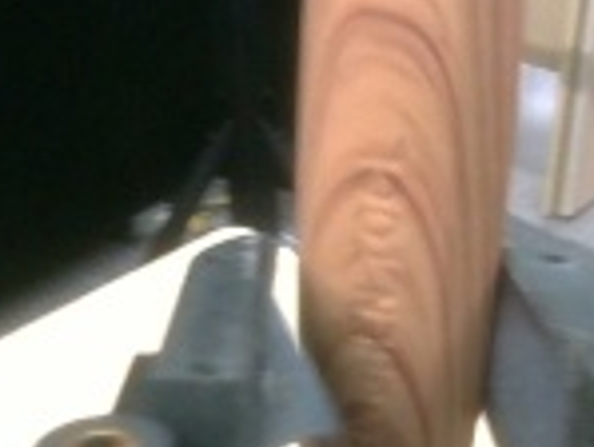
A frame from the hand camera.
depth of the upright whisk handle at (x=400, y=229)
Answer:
0.091 metres
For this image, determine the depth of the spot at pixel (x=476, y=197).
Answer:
0.091 metres
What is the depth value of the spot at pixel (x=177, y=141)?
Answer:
1.687 metres
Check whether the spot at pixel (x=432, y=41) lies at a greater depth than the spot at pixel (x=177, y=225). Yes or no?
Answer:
no
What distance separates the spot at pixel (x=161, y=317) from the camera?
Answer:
0.621 metres
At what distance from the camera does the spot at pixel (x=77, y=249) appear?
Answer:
1.624 metres
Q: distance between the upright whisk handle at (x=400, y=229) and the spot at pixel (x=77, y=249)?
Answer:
1.591 metres
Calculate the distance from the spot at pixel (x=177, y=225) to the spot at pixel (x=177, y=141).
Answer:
0.167 metres
